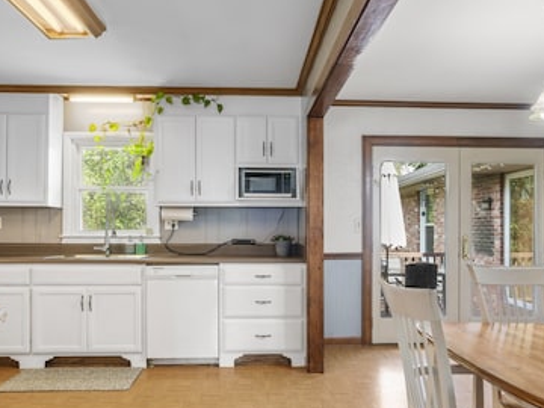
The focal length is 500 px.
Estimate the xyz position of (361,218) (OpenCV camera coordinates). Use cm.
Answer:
(86, 14, 478)

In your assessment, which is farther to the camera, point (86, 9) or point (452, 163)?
point (452, 163)

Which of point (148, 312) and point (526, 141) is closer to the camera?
point (148, 312)

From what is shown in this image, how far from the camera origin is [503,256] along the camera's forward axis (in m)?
4.93

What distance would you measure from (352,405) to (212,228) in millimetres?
2067

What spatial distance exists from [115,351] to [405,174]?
3098 mm

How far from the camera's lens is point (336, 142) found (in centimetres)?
481

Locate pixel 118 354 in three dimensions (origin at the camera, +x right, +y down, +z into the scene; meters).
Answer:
(-1.22, 1.19, 3.99)

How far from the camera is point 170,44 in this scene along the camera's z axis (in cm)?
334

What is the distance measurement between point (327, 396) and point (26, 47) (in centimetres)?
313

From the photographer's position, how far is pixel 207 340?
402 cm

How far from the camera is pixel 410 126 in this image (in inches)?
191

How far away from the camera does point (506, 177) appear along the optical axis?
16.4ft

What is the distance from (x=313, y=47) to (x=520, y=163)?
2.81 metres

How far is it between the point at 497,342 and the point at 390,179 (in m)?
3.12

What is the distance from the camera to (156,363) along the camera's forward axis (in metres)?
4.07

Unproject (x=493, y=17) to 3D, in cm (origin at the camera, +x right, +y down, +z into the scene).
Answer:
(127, -107, 284)

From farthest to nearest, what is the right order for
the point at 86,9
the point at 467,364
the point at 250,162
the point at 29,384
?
the point at 250,162
the point at 29,384
the point at 86,9
the point at 467,364

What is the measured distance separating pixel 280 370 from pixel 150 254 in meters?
1.55

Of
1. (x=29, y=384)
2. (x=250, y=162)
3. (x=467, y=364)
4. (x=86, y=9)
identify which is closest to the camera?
(x=467, y=364)

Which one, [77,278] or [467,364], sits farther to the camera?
[77,278]

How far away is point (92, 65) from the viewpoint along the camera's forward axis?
3.79 meters

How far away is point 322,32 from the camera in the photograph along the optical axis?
9.85 ft
